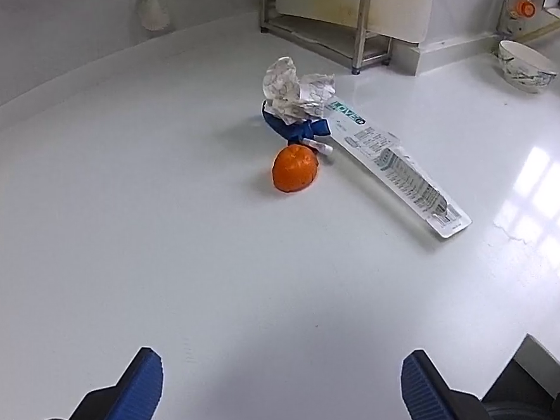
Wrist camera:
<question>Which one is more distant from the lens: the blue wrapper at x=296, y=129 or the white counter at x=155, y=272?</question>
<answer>Farther: the blue wrapper</answer>
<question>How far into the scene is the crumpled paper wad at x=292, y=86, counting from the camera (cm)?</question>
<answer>The camera is 33.3 cm from the crumpled paper wad at x=292, y=86.</answer>
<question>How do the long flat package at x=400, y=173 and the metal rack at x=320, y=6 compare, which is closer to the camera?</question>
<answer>That would be the long flat package.</answer>
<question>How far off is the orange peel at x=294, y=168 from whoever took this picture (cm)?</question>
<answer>Depth: 33.1 cm.</answer>
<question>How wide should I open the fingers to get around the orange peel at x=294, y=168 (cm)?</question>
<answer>That'd be about 4.0 cm.</answer>
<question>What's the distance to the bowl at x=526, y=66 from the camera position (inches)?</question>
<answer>That's 19.0 in.</answer>
